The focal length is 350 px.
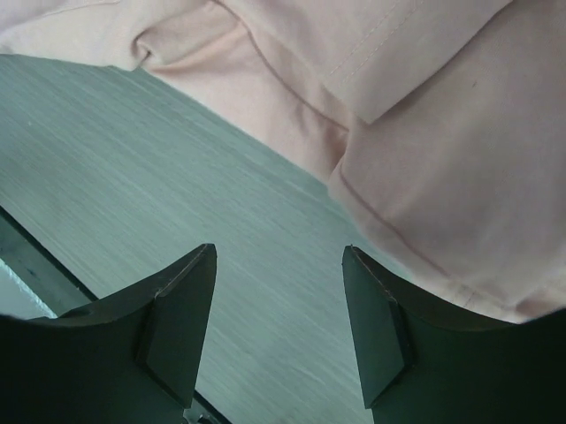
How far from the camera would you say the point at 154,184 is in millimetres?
271

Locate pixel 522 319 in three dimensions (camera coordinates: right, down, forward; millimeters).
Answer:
(108, 49, 156)

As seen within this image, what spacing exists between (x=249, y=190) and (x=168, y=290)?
5.31 inches

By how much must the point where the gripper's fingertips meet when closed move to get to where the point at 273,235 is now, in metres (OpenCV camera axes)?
(-0.004, -0.002, 0.078)

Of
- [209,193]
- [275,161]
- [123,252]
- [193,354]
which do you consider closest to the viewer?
[193,354]

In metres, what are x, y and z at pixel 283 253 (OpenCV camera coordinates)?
(-0.001, 0.028, 0.229)

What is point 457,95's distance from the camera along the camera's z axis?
0.14 meters

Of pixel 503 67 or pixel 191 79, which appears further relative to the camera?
pixel 191 79

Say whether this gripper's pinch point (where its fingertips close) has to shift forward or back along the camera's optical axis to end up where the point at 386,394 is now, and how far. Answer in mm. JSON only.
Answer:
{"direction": "back", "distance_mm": 62}

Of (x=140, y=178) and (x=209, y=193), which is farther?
(x=140, y=178)

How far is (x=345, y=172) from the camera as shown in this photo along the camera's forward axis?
164mm

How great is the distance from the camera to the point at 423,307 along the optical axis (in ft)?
0.27

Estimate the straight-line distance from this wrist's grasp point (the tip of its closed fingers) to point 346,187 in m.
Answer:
0.04

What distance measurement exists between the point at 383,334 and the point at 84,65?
0.927 feet

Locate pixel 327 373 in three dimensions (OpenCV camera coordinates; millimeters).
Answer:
(32, 118, 252)

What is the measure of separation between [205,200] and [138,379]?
0.597 feet

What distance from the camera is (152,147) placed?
256mm

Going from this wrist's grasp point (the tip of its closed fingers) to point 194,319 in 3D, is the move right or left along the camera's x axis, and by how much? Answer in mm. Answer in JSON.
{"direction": "left", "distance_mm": 27}

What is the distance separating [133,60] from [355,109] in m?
0.14

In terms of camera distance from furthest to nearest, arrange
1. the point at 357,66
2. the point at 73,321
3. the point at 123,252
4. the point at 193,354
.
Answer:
the point at 123,252 > the point at 357,66 > the point at 193,354 > the point at 73,321

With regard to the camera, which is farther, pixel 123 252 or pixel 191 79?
pixel 123 252

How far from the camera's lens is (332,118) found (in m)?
0.17

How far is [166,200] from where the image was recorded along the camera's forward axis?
0.889ft

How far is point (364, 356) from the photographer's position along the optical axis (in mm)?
112

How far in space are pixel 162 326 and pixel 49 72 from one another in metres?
0.30

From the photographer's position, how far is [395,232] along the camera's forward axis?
151 millimetres

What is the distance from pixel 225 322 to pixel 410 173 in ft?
0.68
